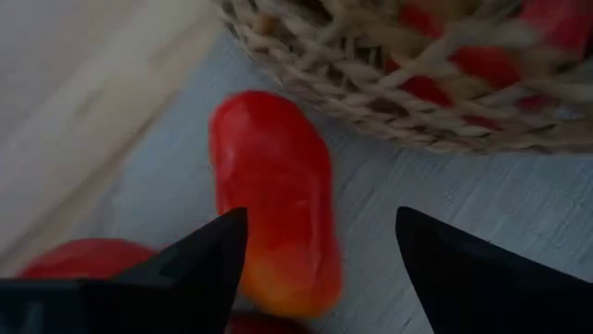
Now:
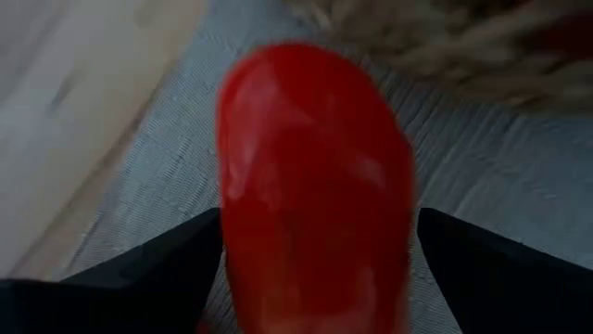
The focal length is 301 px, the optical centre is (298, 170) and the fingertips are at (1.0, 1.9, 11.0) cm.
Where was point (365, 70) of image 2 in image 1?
[301, 110]
